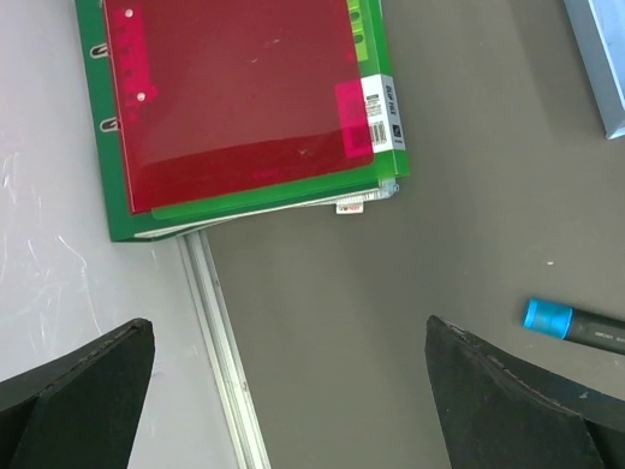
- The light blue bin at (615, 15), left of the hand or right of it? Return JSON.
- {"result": "right"}
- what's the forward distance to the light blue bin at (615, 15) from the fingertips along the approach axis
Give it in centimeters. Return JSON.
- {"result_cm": 31.8}
